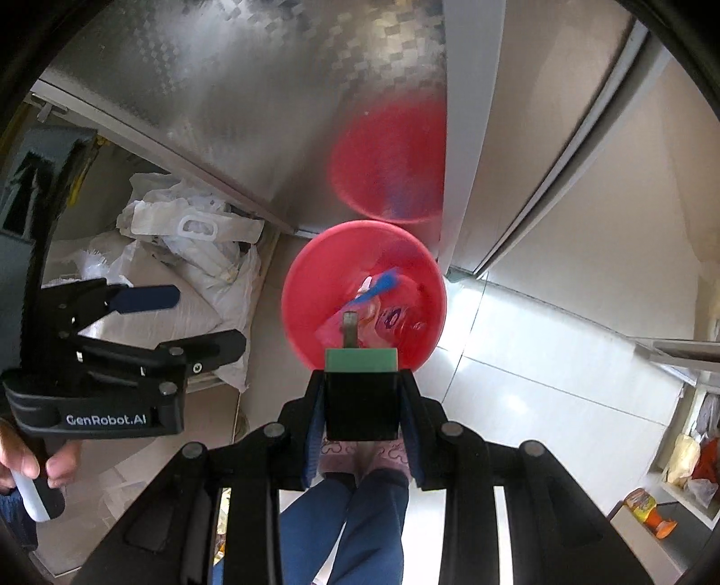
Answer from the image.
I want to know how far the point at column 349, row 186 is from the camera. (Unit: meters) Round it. 0.25 m
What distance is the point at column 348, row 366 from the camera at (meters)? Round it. 0.10 m
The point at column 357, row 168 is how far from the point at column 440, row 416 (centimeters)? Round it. 20 cm
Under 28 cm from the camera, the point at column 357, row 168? yes
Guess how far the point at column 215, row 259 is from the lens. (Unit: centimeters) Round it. 45 cm
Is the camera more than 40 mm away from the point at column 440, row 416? yes
